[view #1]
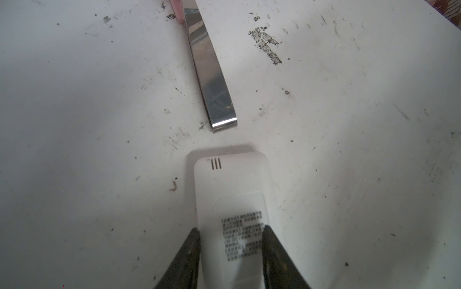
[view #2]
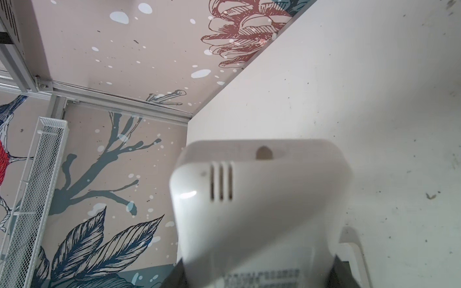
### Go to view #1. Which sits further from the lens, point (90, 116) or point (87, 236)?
Point (90, 116).

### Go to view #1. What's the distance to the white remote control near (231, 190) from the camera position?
Around 0.102 m.

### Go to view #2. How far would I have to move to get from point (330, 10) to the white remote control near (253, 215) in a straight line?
Around 0.308 m.

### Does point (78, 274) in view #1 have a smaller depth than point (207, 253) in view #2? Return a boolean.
False

